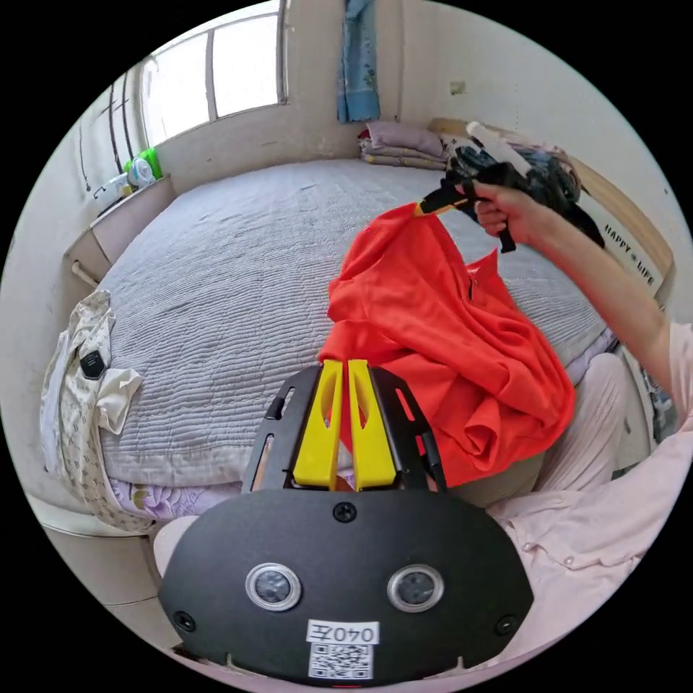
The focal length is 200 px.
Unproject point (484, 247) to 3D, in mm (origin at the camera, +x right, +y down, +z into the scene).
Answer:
(429, -335, 521)

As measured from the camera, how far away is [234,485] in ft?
0.637

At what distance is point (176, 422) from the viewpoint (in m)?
0.216

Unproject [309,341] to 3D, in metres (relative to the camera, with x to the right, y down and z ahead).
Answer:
(-0.061, -0.016, 0.292)

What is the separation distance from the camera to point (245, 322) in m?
0.316

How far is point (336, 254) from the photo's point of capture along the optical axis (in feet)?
1.420

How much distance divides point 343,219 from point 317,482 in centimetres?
68.2

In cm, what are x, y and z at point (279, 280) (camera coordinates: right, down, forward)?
(-14.4, -14.4, 37.7)

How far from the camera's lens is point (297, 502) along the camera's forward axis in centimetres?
4.7

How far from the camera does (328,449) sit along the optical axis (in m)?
0.070

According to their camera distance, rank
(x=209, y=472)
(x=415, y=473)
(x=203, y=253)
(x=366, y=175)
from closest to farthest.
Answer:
(x=415, y=473), (x=209, y=472), (x=203, y=253), (x=366, y=175)

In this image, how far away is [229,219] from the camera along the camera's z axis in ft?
2.011

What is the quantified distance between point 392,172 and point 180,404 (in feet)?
5.497

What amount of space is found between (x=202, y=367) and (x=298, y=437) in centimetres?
28.3

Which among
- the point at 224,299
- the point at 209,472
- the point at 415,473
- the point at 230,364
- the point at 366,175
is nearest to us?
the point at 415,473

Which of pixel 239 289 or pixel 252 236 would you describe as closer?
pixel 239 289

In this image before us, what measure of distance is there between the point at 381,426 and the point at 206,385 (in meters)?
0.278

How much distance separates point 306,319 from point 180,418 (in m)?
0.246

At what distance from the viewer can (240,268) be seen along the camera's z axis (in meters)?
0.410

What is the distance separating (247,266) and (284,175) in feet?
4.136

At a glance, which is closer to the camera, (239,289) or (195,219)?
(239,289)

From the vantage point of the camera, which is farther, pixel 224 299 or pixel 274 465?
pixel 224 299

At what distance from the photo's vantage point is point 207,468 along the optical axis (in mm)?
193
